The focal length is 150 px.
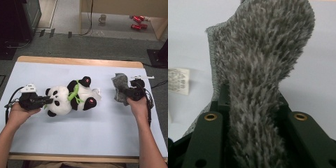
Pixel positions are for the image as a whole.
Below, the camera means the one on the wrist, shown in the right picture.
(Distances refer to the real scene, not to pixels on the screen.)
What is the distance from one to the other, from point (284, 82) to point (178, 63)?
16.3 cm

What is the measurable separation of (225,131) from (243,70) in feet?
0.104

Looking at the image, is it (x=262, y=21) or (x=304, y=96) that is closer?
(x=262, y=21)

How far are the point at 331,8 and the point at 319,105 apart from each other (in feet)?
0.514

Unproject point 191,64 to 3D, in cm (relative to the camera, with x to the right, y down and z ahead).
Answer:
(-9.3, -3.0, 22.5)

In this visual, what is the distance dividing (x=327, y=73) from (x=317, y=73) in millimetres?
11

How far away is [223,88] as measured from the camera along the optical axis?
0.101 meters

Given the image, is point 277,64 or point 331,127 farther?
point 331,127

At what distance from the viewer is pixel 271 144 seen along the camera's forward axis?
66 millimetres

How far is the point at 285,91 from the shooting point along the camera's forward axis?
189 millimetres

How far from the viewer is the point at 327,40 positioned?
216 mm

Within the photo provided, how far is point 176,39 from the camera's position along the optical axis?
0.254 meters

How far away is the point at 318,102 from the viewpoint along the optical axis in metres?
0.179

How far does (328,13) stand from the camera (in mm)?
237

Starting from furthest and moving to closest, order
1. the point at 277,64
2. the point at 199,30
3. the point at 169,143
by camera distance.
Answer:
the point at 199,30
the point at 277,64
the point at 169,143

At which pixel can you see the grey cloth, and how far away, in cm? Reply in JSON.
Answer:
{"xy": [261, 63], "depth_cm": 7.8}

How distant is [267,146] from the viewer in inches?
2.61

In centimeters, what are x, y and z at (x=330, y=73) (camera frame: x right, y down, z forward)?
(9.3, -1.3, 19.4)
